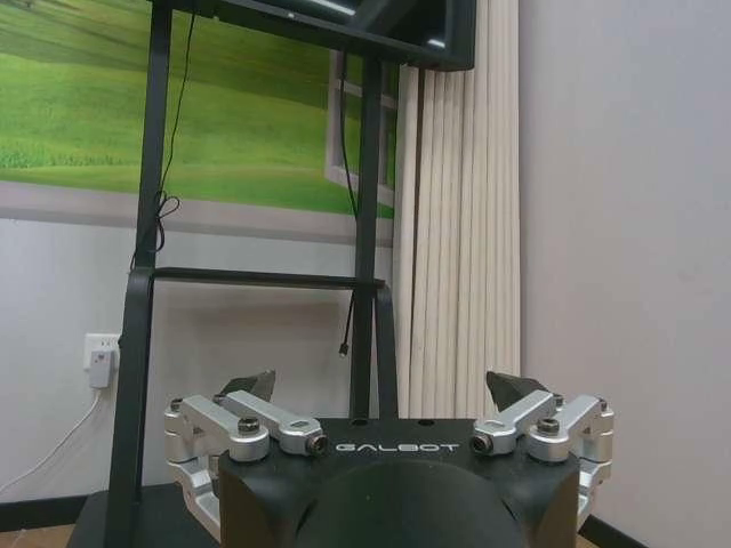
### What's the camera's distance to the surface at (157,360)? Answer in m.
1.085 m

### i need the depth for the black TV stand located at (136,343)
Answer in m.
0.826 m

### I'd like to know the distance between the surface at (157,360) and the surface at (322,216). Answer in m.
0.558 m

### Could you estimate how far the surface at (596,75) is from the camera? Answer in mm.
1086 mm

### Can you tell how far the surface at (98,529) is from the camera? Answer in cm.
83.8 cm

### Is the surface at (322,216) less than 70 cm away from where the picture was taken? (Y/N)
N

